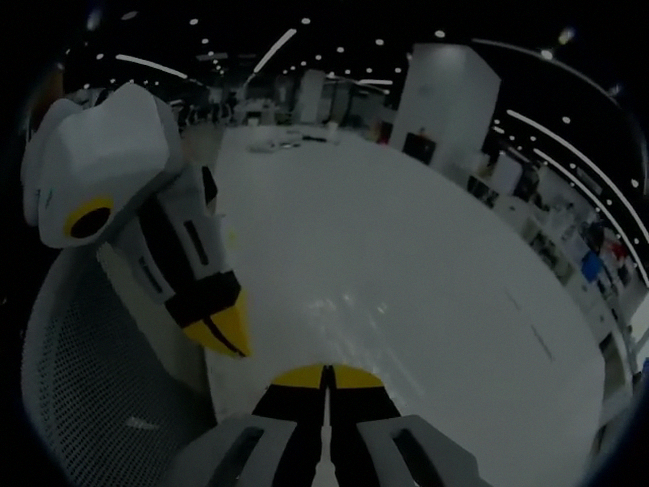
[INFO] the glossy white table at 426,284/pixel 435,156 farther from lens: Pixel 435,156.
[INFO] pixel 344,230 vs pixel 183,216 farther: Pixel 344,230.
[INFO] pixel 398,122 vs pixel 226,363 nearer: Pixel 226,363.
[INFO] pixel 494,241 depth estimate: 55.3 cm.
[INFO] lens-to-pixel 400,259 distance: 37.2 cm.
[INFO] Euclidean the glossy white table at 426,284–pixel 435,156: 239.3 cm.
